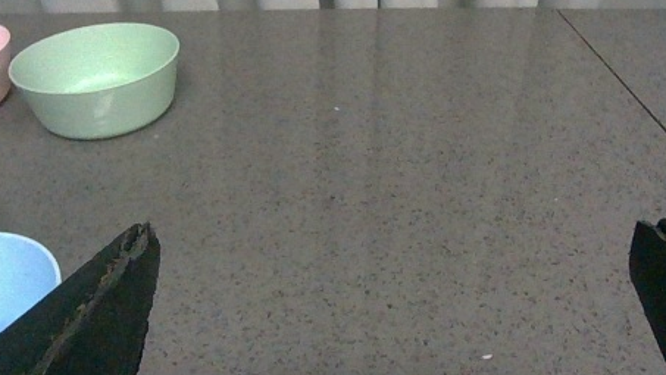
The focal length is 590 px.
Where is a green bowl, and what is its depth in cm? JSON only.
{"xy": [128, 86], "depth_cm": 39.3}
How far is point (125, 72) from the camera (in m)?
0.490
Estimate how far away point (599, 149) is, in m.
0.400
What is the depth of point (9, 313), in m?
0.220
